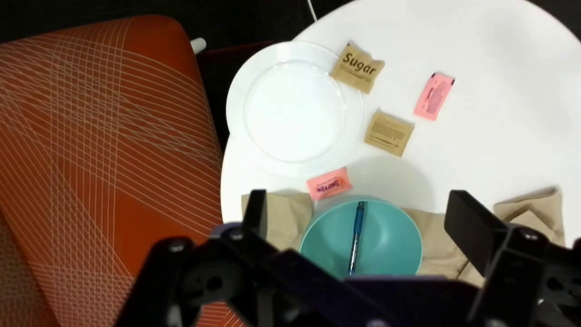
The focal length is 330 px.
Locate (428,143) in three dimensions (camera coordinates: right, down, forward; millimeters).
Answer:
(194, -31, 478)

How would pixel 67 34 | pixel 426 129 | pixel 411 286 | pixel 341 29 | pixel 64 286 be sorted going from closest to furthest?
pixel 411 286, pixel 341 29, pixel 426 129, pixel 67 34, pixel 64 286

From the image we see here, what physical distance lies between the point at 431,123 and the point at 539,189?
0.207m

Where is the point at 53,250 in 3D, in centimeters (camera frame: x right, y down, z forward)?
(-56.7, 20.1, 78.7)

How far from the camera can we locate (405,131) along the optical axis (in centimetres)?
46.8

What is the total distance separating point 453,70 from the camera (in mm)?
449

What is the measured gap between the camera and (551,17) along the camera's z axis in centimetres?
43.3

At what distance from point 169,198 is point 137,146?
0.136 meters

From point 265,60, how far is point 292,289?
0.388m

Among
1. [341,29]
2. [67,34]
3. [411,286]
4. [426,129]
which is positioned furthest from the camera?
[67,34]

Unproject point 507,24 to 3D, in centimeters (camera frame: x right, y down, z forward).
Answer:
(27.8, -18.3, 43.4)

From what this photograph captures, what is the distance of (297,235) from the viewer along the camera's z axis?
1.653 ft

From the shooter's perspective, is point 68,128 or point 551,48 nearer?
point 551,48

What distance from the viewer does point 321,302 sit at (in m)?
0.077

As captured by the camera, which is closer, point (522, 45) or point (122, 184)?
point (522, 45)

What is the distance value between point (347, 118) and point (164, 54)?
17.77 inches

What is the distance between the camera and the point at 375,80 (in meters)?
0.447

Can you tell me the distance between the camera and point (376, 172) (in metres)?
0.488

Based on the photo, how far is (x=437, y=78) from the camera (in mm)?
451

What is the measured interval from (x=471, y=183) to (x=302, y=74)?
300 mm

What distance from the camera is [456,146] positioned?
0.481 meters

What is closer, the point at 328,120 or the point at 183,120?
the point at 328,120

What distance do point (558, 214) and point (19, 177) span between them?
1.039 meters
